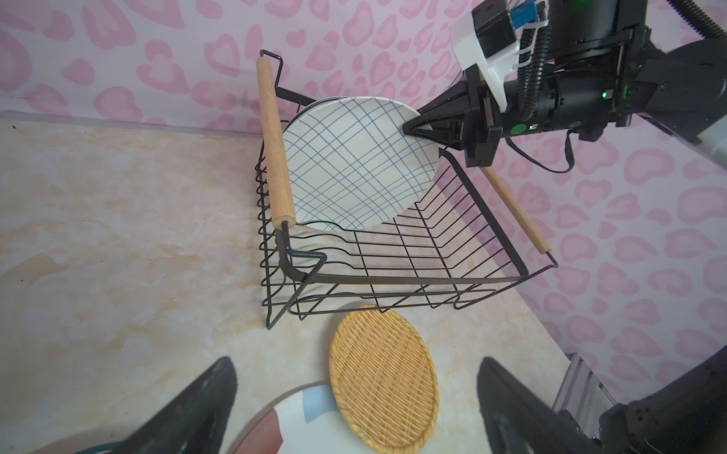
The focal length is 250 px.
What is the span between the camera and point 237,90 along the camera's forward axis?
0.48m

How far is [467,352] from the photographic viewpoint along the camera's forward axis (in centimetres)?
47.6

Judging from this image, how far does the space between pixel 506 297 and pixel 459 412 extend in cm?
34.7

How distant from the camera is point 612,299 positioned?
0.60 m

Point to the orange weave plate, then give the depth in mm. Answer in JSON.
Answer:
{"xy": [385, 381], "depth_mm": 363}

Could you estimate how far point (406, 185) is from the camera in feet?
1.35

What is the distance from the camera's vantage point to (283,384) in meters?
0.31

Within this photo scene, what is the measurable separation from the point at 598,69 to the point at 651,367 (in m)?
0.68

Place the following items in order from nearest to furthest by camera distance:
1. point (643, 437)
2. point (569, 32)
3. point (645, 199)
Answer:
point (569, 32), point (643, 437), point (645, 199)

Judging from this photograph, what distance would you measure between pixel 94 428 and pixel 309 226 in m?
0.33

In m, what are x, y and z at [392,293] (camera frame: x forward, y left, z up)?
(0.434, -0.067, -0.107)

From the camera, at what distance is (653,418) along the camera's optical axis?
1.039 ft

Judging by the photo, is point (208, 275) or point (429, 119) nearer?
point (429, 119)

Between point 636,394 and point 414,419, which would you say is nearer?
point 414,419

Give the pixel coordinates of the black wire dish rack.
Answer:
[393,259]

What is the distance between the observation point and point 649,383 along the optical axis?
56.8 cm

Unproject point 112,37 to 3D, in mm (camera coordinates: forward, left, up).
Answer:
(349, 331, 245)

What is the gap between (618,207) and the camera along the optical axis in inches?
22.48

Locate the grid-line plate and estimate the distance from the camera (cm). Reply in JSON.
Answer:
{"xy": [354, 168], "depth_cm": 36.9}

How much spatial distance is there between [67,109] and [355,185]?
0.45 m
